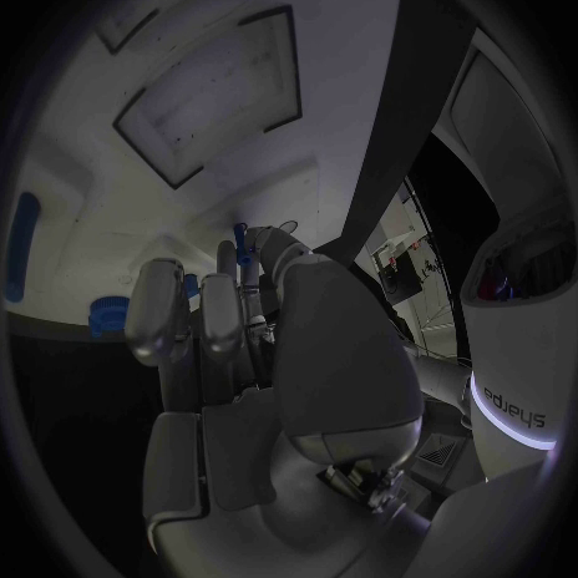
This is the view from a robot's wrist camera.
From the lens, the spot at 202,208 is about eleven centimetres away.
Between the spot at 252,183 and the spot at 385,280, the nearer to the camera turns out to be the spot at 252,183.
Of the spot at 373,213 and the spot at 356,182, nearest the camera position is the spot at 356,182.
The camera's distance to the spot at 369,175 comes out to fifteen centimetres.
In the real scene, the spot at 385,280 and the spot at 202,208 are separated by one hundred seventy-four centimetres, point to point.
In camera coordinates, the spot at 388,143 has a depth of eleven centimetres.
